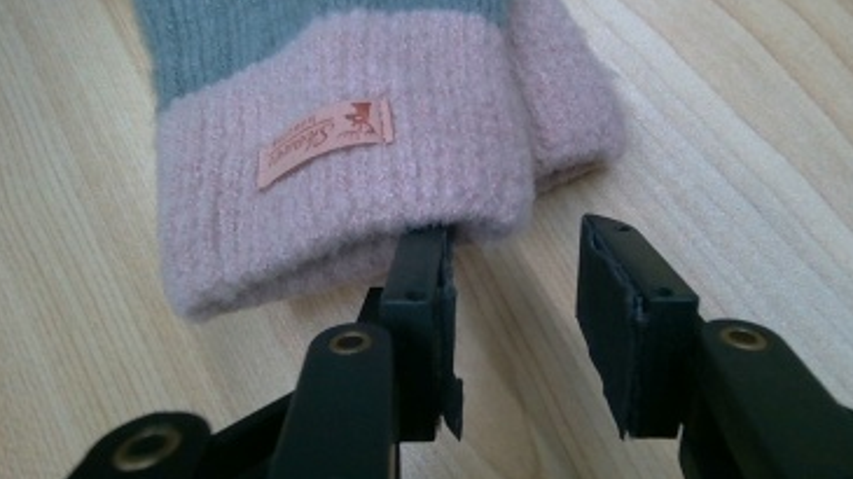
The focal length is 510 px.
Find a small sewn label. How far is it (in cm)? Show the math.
Position in the image: (349, 122)
Edges: (261, 159), (388, 113)
Span in the image = sqrt((388 - 261)^2 + (159 - 113)^2) = 135 px
Real span ≈ 3.1 cm
Distance from the camera = focal length * real span / span in the image = 510 * 3.1 / 135 = 11.7 cm
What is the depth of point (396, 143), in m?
0.11
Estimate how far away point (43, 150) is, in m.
0.15
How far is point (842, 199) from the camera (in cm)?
12.8
